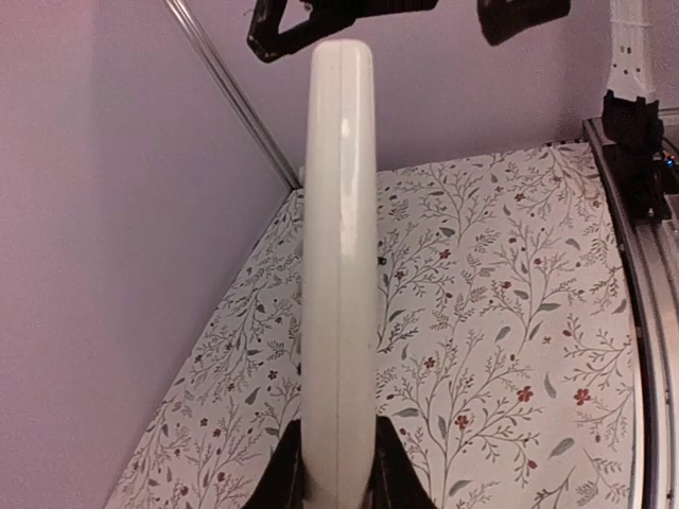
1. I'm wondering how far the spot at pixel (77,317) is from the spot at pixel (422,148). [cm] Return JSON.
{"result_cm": 76.0}
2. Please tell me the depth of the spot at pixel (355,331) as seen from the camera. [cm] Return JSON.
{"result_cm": 7.4}
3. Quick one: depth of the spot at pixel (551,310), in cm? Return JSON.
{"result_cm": 37.6}
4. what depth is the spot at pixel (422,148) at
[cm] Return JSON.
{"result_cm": 77.3}
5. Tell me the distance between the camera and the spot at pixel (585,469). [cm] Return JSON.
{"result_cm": 23.8}
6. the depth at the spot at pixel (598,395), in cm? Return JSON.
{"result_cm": 27.9}
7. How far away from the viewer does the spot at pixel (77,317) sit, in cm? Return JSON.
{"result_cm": 48.3}
